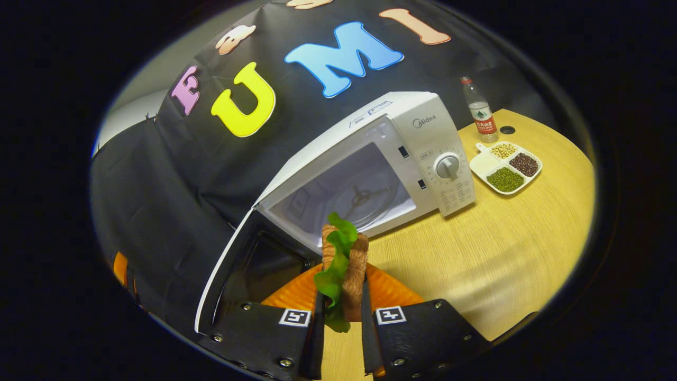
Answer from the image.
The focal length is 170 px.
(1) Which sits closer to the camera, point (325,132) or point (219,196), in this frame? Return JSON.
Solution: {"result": "point (325,132)"}
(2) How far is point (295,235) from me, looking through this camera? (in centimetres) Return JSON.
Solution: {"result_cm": 35.0}
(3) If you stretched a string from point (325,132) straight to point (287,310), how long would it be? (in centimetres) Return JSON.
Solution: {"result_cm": 53.9}
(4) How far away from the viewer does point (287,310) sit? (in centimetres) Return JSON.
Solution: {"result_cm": 6.2}
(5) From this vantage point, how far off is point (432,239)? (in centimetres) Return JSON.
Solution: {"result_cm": 27.6}
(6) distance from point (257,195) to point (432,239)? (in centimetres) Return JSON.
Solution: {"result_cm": 73.3}
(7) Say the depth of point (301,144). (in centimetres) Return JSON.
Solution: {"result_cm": 57.9}
